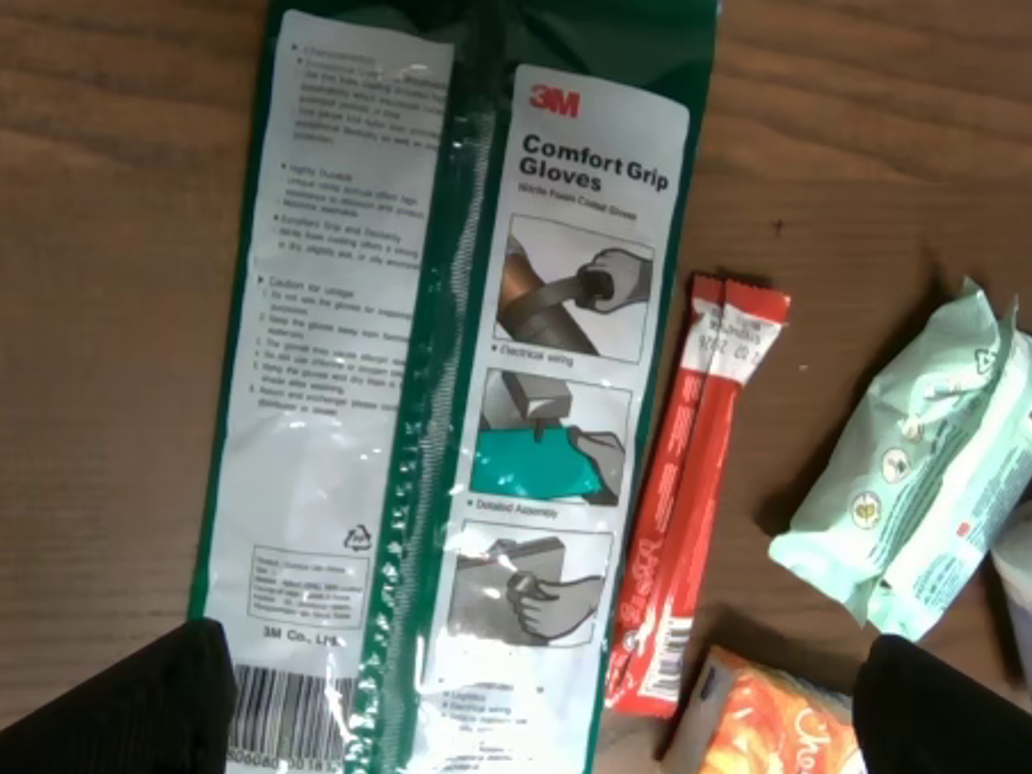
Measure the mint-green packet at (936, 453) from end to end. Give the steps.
Actual size: about 11.4 cm
Opposite edges: (844, 603), (1015, 328)
Apparent size = sqrt((1015 - 844)^2 + (603 - 328)^2) = 324 px
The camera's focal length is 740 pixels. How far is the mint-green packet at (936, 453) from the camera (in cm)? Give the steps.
Depth = focal length * actual size / apparent size = 740 * 11.4 / 324 = 26.0 cm
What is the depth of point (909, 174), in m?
0.28
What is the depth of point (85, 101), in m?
0.21
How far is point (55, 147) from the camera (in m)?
0.21
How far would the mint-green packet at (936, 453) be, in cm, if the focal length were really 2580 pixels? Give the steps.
Depth = focal length * actual size / apparent size = 2580 * 11.4 / 324 = 90.8 cm
